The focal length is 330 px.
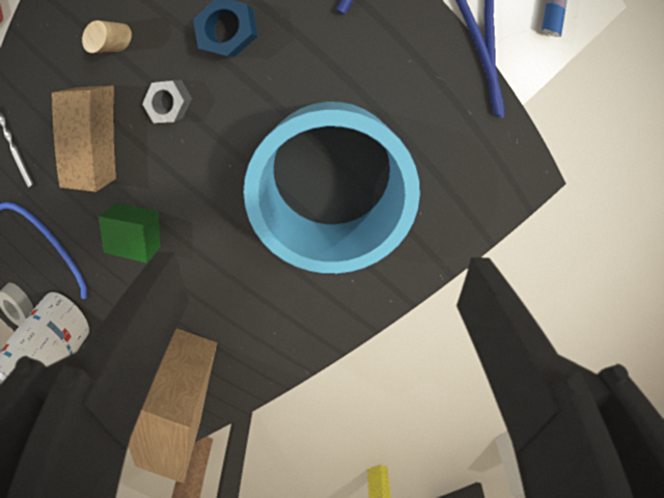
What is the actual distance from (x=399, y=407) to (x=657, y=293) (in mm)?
1586

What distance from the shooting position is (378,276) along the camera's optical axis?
0.815ft

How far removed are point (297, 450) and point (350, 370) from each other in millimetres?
886

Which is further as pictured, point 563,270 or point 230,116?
point 563,270

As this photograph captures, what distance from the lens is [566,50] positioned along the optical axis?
15.5 cm

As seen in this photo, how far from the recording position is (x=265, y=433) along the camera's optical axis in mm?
1608

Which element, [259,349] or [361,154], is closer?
[361,154]

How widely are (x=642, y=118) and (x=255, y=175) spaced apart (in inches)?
53.61

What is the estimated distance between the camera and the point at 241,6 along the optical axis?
0.138m

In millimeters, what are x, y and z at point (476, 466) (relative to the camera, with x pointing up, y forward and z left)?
(-1736, 2026, -1156)

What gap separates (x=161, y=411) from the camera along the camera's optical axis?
0.674ft

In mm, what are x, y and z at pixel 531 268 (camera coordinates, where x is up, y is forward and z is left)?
(-70, 1043, -733)

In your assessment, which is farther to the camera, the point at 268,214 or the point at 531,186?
the point at 531,186

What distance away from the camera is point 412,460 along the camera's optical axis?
184.2 centimetres

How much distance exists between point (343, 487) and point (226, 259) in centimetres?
266.1

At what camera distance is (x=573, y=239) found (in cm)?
98.1

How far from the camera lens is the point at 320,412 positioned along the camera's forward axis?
1.475 m
